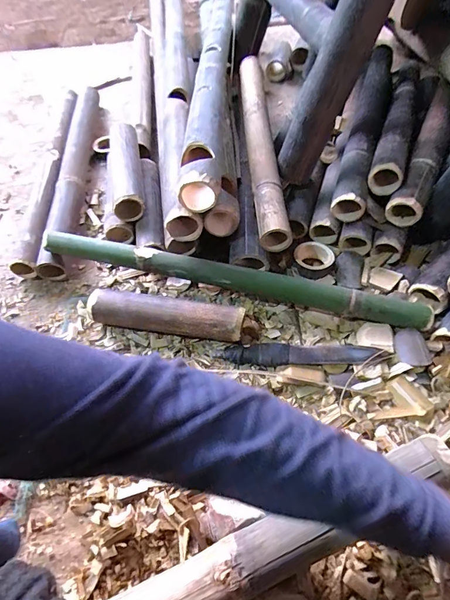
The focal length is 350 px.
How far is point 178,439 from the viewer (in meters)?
0.22

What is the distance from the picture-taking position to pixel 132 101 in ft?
3.31

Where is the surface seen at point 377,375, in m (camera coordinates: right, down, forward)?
(0.234, 0.116, 0.533)

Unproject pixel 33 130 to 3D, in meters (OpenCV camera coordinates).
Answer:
(-0.517, -0.457, 0.940)

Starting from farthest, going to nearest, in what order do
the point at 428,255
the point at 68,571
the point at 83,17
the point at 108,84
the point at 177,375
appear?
1. the point at 83,17
2. the point at 108,84
3. the point at 428,255
4. the point at 68,571
5. the point at 177,375

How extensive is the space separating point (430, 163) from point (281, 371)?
474 mm

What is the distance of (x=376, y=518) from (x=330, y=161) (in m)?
0.71

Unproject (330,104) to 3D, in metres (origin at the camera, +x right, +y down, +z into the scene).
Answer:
(0.173, -0.322, 0.572)

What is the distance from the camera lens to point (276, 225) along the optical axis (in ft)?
1.88

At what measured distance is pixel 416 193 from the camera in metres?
0.59

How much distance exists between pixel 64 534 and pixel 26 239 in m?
0.49

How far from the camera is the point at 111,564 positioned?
1.404 ft

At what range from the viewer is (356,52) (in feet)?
1.72

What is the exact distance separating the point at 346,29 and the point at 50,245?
0.59m

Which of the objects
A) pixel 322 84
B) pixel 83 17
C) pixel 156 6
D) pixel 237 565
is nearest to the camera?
pixel 237 565

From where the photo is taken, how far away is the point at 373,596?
0.40 metres

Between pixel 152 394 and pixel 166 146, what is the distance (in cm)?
63.8

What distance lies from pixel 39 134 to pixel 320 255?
2.642ft

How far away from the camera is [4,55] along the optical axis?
115.7cm

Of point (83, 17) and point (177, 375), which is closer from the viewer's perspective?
point (177, 375)

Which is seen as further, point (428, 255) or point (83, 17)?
point (83, 17)

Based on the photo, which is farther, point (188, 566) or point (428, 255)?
point (428, 255)

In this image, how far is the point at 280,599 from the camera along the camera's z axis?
37.1 cm
